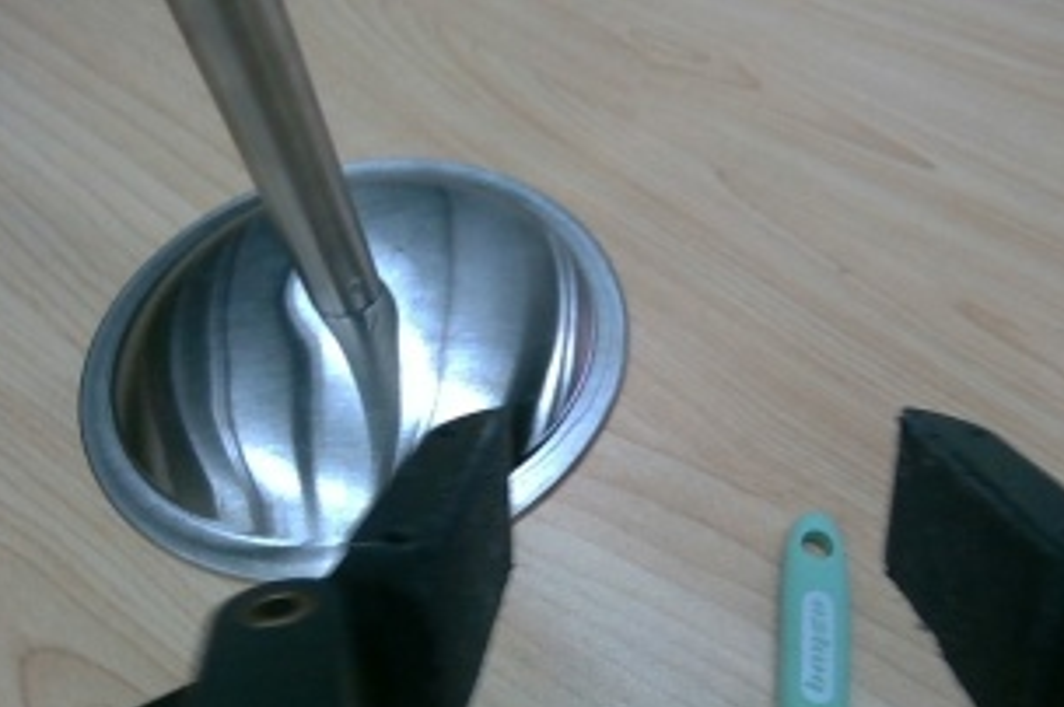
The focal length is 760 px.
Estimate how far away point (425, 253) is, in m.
0.230
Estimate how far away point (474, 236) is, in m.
0.234
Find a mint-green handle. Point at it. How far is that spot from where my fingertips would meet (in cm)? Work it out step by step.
Where the fingertips would meet: at (699, 460), depth ≈ 11.2 cm
Mint-green handle: at (813, 586), depth ≈ 17.2 cm
Ahead = object depth − fingertip depth = 17.2 − 11.2 = 6.0 cm
Right of the fingertips ≈ 3.1 cm
Down from the fingertips ≈ 3.2 cm
Total distance = √(ahead² + right² + down²) = √(6.0² + 3.1² + 3.2²) = 7.5 cm
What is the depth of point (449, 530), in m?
0.075
